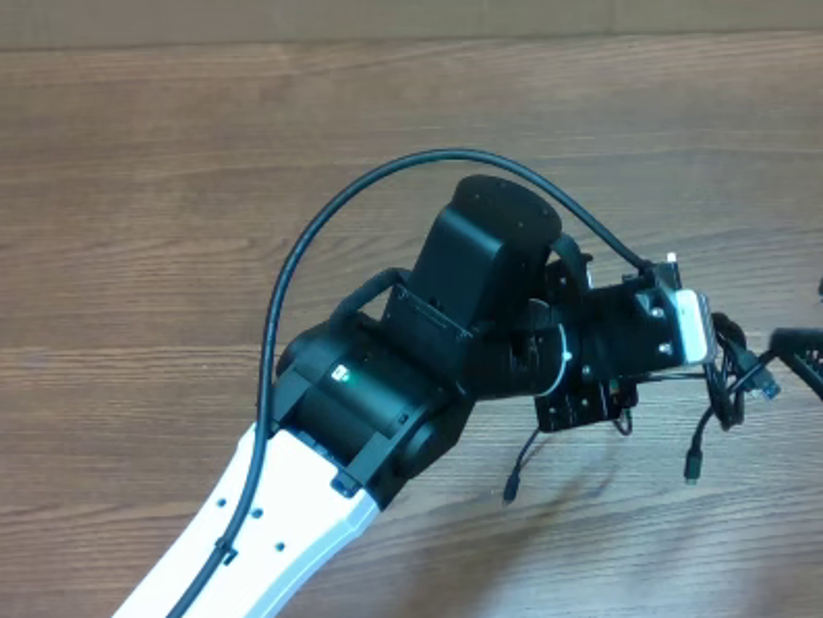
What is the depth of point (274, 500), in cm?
42.1
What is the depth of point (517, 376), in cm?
52.5
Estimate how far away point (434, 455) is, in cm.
46.9
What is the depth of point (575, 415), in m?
0.57
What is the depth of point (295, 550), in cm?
41.8
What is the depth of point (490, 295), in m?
0.47
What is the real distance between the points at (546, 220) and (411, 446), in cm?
13.1
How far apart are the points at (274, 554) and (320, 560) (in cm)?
3.6
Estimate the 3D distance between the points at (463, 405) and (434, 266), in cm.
7.0
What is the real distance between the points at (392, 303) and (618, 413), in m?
0.15
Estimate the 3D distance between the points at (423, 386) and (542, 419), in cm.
15.9
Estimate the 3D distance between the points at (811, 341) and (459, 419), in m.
0.22
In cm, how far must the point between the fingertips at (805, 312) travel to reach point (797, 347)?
4.5
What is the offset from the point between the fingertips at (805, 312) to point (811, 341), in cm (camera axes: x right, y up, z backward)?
-0.9, -1.9, 4.4
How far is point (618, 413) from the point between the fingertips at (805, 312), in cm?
14.3
